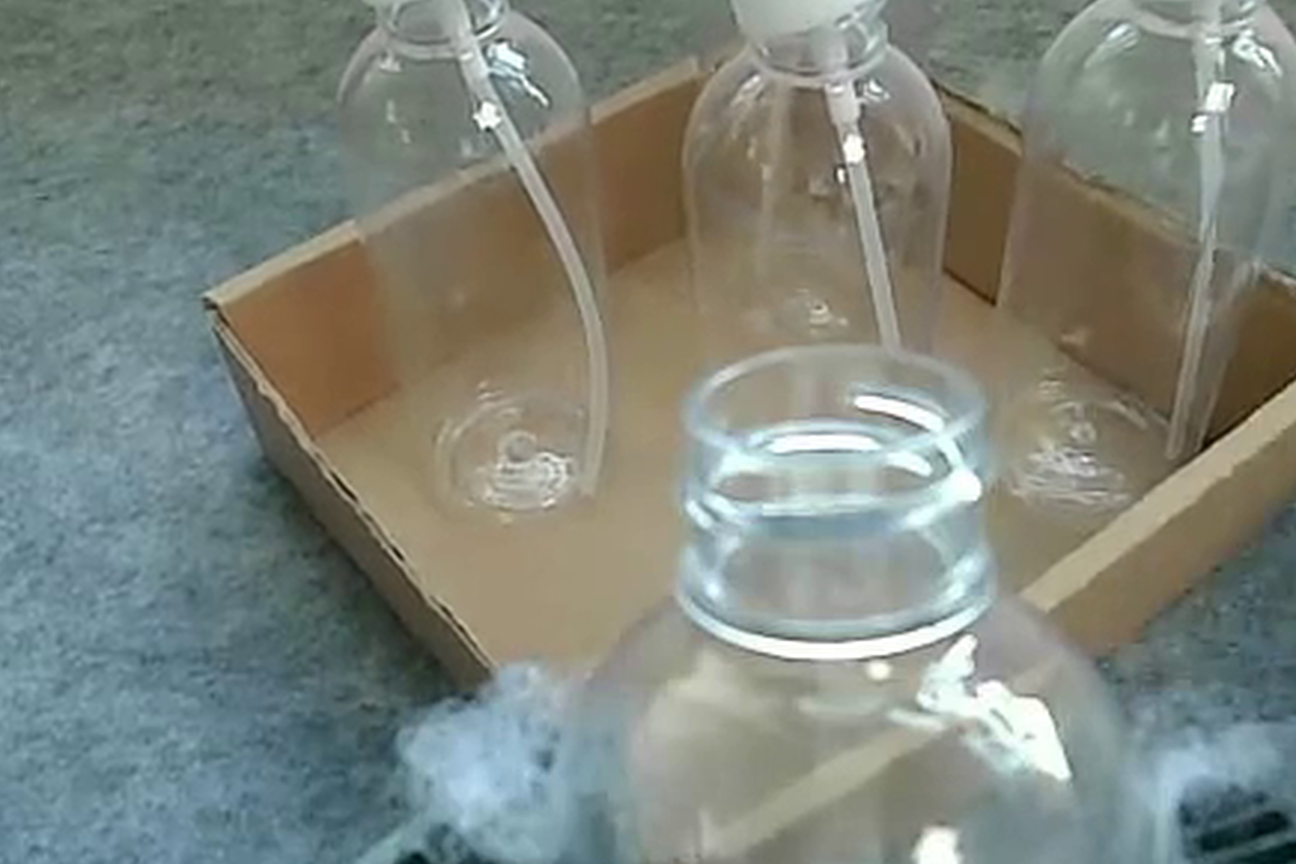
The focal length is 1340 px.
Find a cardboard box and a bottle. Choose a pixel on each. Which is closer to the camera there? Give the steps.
Cardboard box: at (543, 591), depth ≈ 26.2 cm
Bottle: at (460, 99), depth ≈ 21.7 cm
Depths: 21.7 < 26.2
Closer: bottle
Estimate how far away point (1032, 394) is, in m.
0.258
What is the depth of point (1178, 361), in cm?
23.7
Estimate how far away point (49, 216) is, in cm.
35.7
